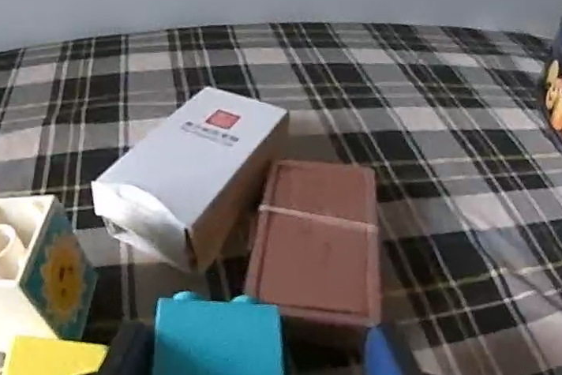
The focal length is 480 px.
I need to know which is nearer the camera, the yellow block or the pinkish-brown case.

the yellow block

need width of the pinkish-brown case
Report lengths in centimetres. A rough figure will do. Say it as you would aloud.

four centimetres

